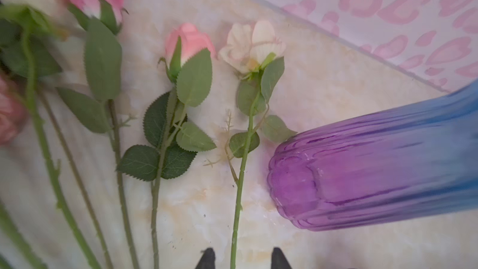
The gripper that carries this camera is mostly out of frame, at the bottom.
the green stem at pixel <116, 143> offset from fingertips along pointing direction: 11.5 cm
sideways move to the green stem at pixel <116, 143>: left: 12.5 cm
